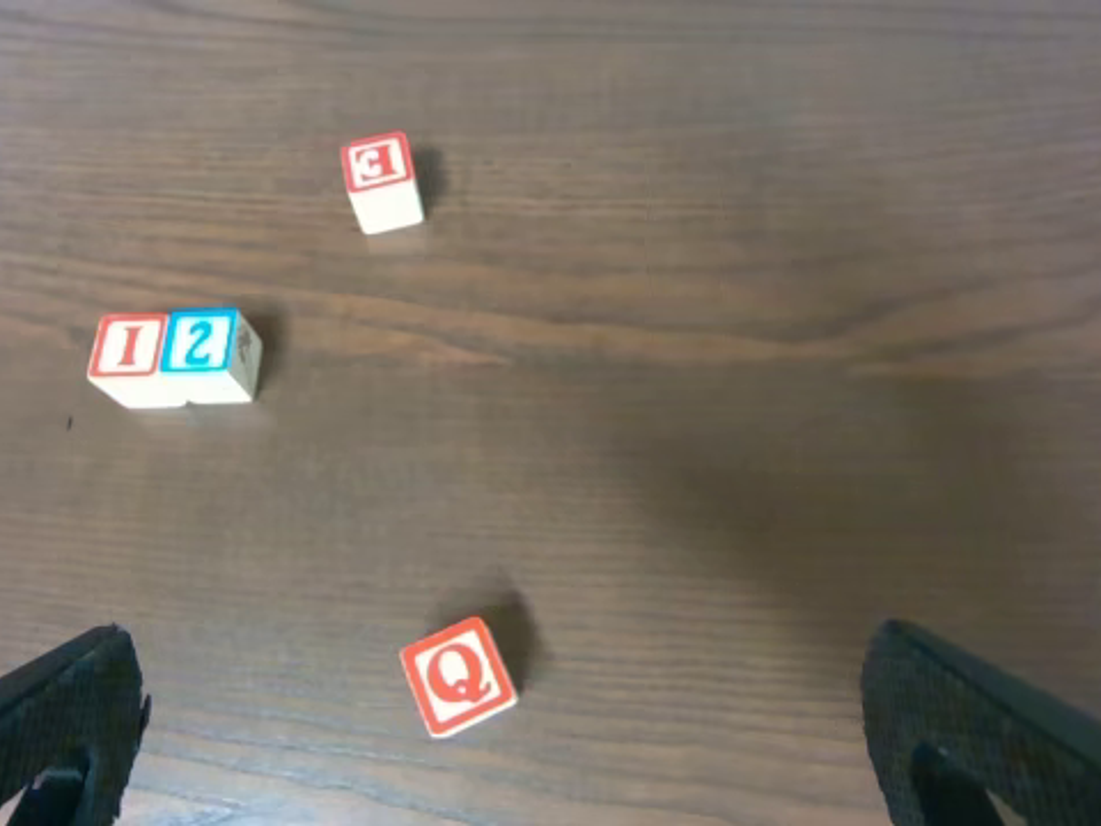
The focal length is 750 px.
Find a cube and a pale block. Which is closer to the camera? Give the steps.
Cube: pixel (377, 157), depth ≈ 33.3 cm
Pale block: pixel (214, 347), depth ≈ 30.1 cm
Comparison: 30.1 < 33.3
Closer to the camera: pale block
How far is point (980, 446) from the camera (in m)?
0.289
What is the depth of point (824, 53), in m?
0.375
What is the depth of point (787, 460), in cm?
29.4
